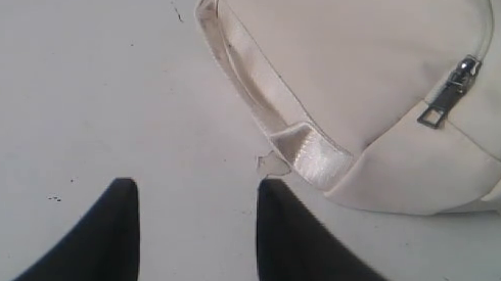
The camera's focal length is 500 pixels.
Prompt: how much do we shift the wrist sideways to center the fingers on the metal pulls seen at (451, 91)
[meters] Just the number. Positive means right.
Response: +0.124

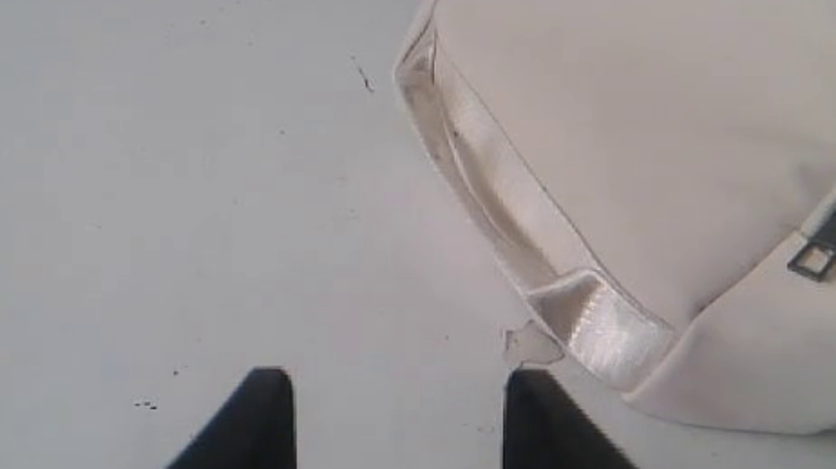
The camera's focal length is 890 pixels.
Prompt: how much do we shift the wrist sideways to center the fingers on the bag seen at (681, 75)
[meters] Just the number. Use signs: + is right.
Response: +0.093

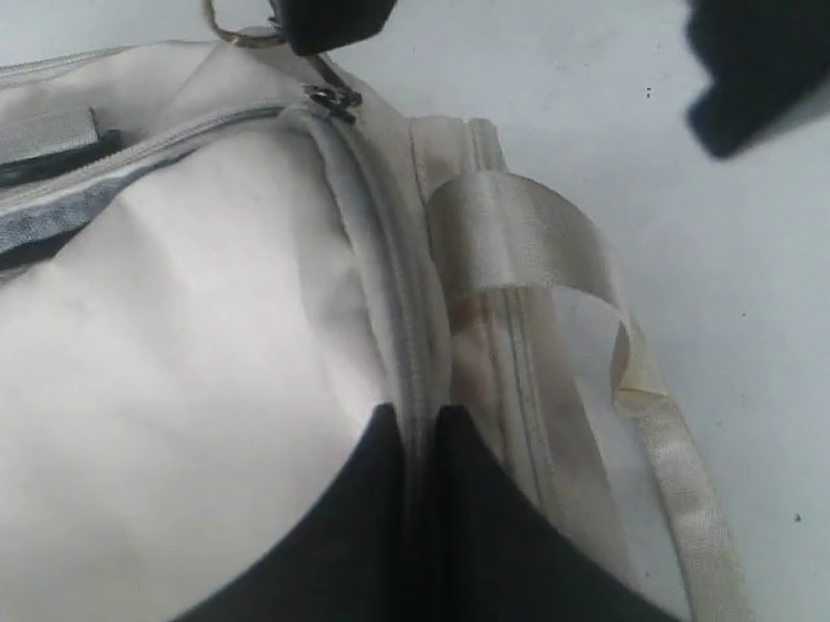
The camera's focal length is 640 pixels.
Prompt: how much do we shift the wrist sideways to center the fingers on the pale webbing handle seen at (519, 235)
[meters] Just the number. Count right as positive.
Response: +0.023

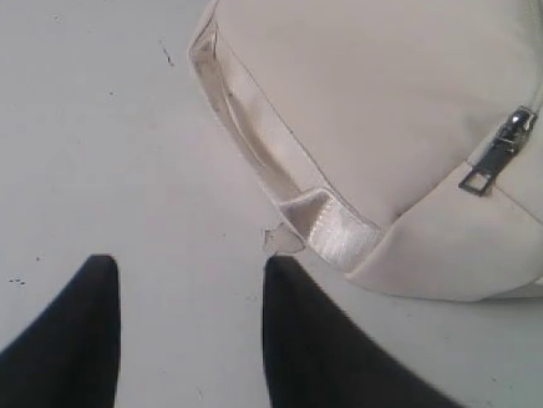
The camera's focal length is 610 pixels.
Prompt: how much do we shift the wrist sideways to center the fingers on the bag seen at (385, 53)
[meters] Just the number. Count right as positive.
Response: +0.093

